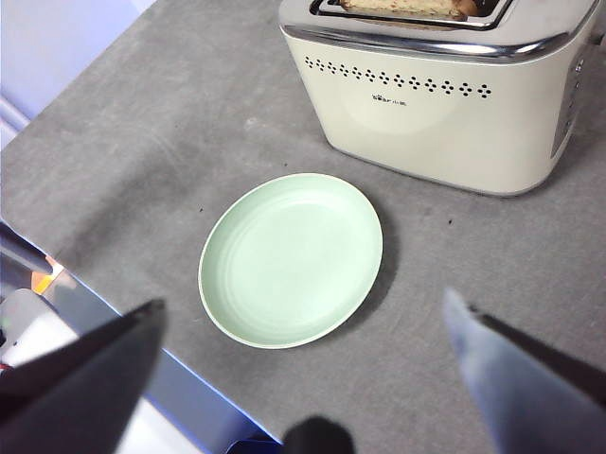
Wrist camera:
**Say the depth of point (157, 104).
[A] 0.12 m [B] 0.22 m [C] 0.69 m [D] 0.39 m**
C

**What's the depth to point (204, 342)?
[A] 0.28 m [B] 0.44 m**
B

**the depth at point (164, 300)?
[A] 1.22 m [B] 0.48 m [C] 0.77 m [D] 1.94 m**
B

**Can you tell how much farther the camera is from point (328, 407) than from point (54, 357)?
[A] 0.44 m [B] 0.28 m [C] 0.69 m [D] 0.18 m**
B

**Measure the straight-line distance from point (241, 406) to point (204, 342).
[A] 0.08 m [B] 0.04 m**
A

**In terms of depth, which comes first from the camera: point (150, 266) or point (241, 406)?
[A] point (150, 266) [B] point (241, 406)**
B

